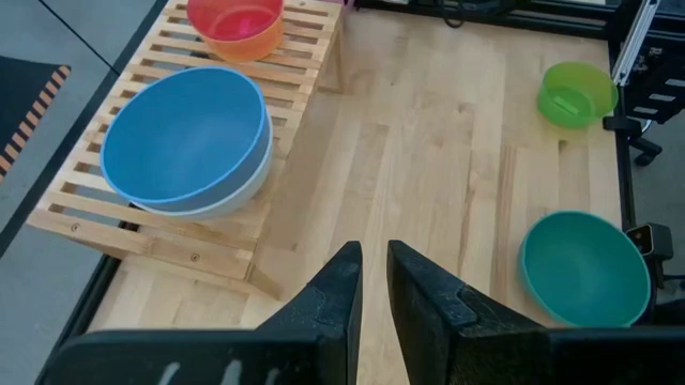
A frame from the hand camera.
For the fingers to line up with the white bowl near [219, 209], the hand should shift 5 inches left.
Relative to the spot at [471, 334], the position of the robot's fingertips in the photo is higher.
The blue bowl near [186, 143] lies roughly 12 inches from the fingertips.
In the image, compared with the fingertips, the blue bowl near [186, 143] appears higher.
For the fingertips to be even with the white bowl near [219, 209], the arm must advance 7 inches.
